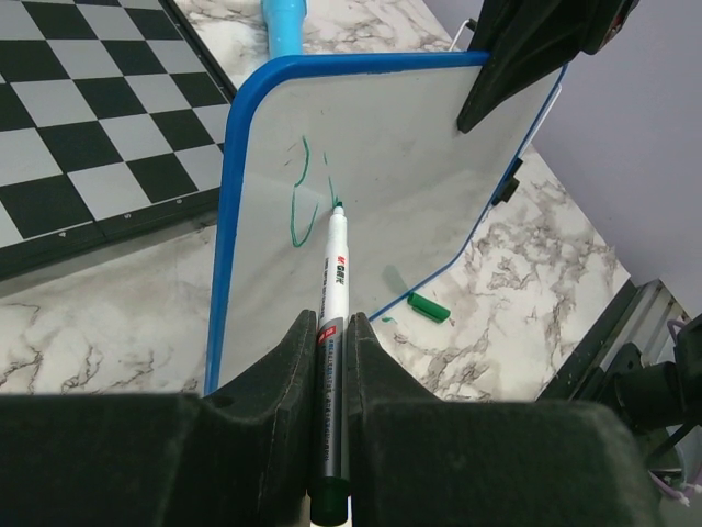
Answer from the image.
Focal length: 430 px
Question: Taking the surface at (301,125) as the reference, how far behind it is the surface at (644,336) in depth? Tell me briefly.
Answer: Just about 17.7 in.

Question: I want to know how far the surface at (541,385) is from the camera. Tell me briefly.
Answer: Around 17.0 in.

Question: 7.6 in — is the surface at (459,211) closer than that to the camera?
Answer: no

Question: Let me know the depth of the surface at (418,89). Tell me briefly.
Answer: I'd estimate 7.5 in.

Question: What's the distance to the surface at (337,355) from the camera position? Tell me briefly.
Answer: Depth: 4.6 in.

